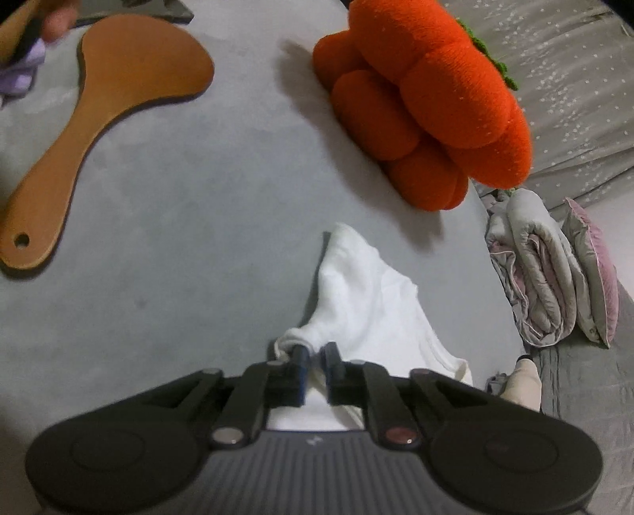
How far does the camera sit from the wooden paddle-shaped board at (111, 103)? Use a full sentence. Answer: The distance between the camera and the wooden paddle-shaped board at (111, 103) comes out to 121mm.
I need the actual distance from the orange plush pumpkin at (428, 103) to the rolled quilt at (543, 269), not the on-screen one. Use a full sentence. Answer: The orange plush pumpkin at (428, 103) and the rolled quilt at (543, 269) sit about 819mm from each other.
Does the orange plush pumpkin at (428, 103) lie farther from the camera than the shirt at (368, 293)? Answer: yes
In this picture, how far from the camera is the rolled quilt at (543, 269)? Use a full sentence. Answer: By my estimate, the rolled quilt at (543, 269) is 752mm from the camera.
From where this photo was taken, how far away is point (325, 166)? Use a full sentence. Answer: From where the picture was taken, point (325, 166) is about 270mm away.
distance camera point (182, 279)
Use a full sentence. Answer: From where the picture was taken, point (182, 279) is about 137mm away.
